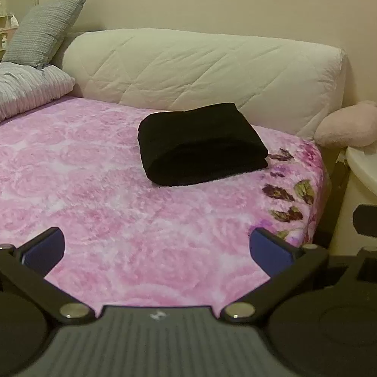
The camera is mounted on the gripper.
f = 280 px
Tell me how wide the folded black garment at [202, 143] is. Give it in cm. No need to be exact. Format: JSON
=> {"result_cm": 18}
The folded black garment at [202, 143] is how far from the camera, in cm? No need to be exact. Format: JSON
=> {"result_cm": 37}
